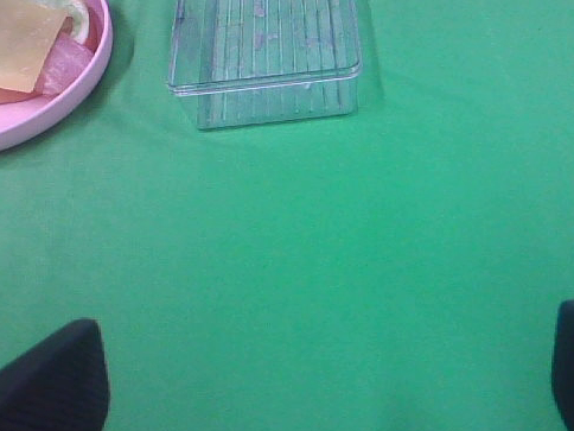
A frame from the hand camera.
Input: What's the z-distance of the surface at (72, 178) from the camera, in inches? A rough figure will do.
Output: 17 in
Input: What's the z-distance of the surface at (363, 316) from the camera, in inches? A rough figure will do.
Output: 13 in
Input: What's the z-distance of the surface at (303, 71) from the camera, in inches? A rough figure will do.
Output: 18 in
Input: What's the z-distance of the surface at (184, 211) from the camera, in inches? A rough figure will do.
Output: 16 in
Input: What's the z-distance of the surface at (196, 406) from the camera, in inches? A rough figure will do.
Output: 13 in
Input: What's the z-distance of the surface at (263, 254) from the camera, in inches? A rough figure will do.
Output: 15 in
